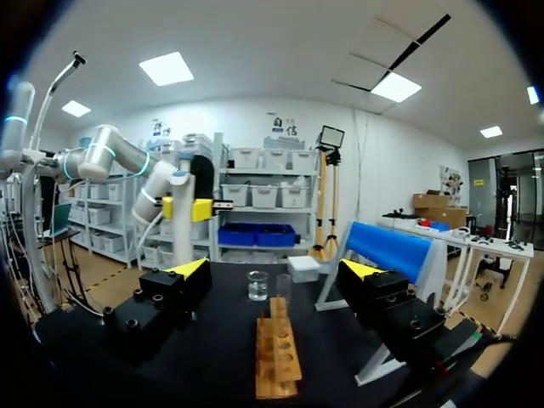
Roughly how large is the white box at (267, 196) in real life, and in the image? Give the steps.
Actual size ≈ 24.9 cm
Edge pixels: (252, 196), (276, 197)
Size in pixels = √((276 - 252)² + (197 - 196)²) = 24 px
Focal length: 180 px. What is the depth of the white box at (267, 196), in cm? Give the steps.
Distance = focal length × actual size / size in pixels = 180 × 24.9 / 24 = 186.8 cm
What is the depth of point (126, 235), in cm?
183.3
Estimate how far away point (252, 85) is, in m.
2.173
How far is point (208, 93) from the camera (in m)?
2.279
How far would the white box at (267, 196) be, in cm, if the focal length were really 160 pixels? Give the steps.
Distance = focal length × actual size / size in pixels = 160 × 24.9 / 24 = 166.0 cm
